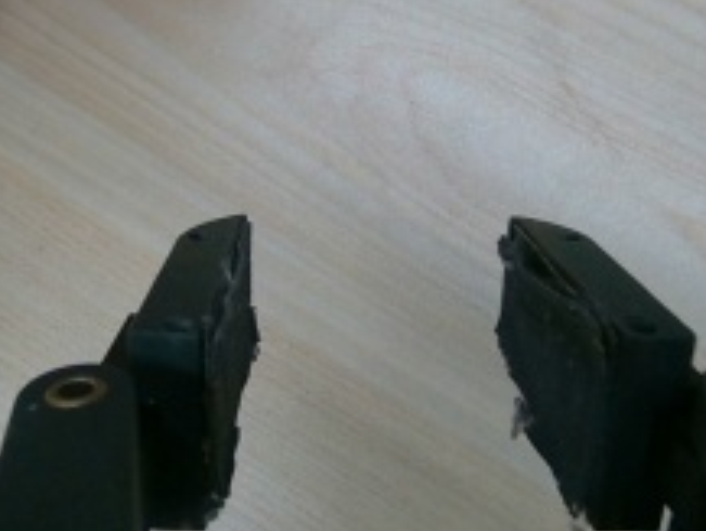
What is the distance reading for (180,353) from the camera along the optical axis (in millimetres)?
74

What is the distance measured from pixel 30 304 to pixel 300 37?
0.307 feet

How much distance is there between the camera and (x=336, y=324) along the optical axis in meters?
0.17

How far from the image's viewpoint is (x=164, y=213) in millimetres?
170

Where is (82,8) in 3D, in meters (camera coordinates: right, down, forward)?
(-0.071, -0.067, 0.178)

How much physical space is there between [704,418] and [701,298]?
4.22 inches

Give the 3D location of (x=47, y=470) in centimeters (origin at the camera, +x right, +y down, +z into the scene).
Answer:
(-2.6, 1.7, 6.0)

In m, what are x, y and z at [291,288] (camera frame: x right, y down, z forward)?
(-0.015, 0.005, 0.167)

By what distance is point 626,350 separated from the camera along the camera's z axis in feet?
0.24

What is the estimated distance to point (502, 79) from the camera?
0.17 meters

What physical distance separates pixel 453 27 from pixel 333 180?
0.163 ft

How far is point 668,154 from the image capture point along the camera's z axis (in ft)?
0.56

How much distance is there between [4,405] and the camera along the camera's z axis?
16.4 centimetres

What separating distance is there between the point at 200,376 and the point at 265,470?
93 mm

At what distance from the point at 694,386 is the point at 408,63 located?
0.12 m

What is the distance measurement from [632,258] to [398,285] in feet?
0.18

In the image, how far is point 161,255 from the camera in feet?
0.55

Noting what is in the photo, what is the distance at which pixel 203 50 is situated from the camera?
0.18 metres
